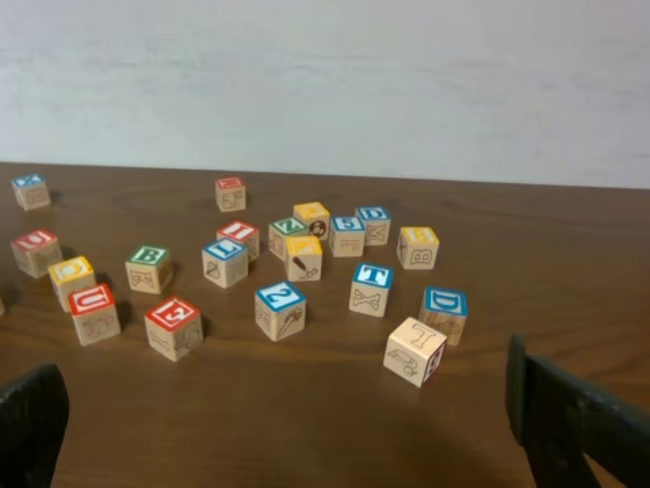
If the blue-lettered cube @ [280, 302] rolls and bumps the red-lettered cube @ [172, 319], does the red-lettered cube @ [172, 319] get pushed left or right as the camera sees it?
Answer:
left
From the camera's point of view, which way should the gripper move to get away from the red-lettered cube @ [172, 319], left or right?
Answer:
right
